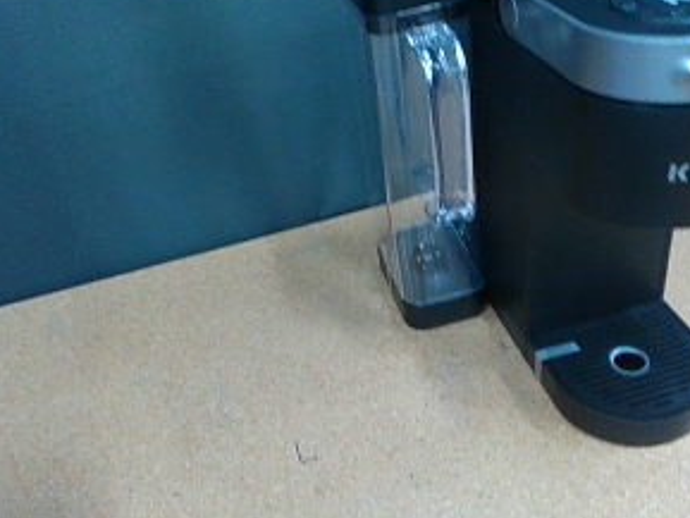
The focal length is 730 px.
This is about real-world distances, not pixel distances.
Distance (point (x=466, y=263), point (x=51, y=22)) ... 421 millimetres
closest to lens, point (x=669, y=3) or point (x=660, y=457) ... Point (x=669, y=3)
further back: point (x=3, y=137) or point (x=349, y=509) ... Point (x=3, y=137)
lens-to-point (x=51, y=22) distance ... 648 millimetres
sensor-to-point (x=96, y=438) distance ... 603 millimetres
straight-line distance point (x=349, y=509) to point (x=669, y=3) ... 378 millimetres
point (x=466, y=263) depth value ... 632 millimetres
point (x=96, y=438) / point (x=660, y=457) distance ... 432 millimetres
